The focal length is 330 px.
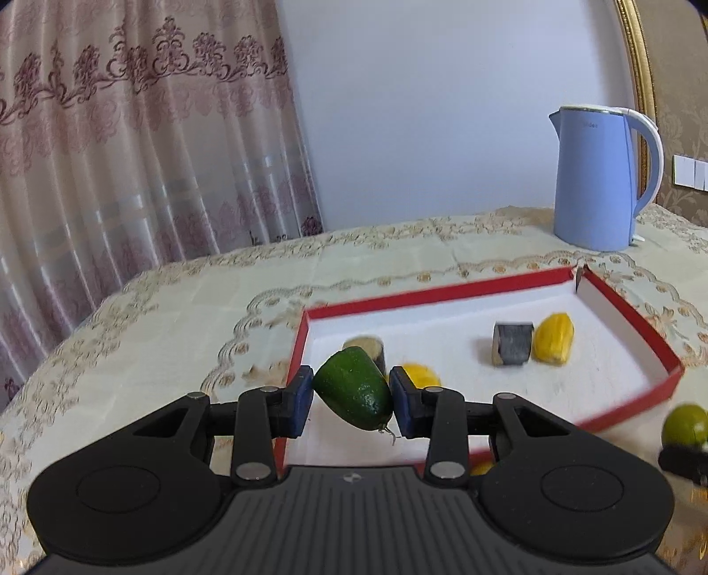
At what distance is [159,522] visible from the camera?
4.1 cm

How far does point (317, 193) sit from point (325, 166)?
12.9 centimetres

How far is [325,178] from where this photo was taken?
1331 mm

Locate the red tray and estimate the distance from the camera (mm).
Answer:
(628, 310), 240 mm

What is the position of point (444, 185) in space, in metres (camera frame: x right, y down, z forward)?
(0.354, -0.417, 1.195)

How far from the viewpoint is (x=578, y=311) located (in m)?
0.301

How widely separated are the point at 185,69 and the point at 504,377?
1114 millimetres

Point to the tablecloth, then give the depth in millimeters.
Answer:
[177,310], 475 millimeters

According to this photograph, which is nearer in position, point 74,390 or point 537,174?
point 74,390

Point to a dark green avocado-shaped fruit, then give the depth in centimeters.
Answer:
[354,389], 12.9 centimeters

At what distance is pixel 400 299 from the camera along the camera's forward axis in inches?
13.21

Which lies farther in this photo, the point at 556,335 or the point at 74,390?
the point at 74,390

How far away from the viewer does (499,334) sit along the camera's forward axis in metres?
0.251

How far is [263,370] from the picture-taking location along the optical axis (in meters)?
0.317

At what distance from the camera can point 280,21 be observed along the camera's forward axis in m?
1.010

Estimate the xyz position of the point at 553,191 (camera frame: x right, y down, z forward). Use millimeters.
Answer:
(781, -396, 1069)

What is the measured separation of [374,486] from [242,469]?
0.090 feet

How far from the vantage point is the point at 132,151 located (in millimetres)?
704

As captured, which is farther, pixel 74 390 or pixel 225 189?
pixel 225 189

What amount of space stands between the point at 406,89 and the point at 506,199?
0.565 meters
